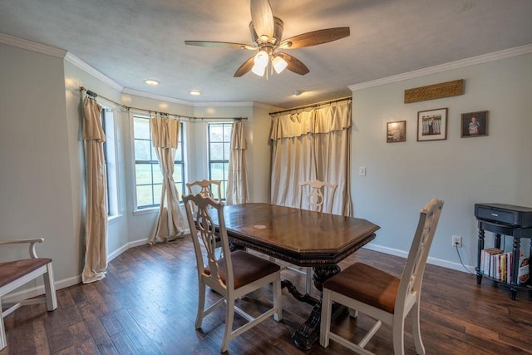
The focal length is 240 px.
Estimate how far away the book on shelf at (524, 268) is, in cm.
215.0
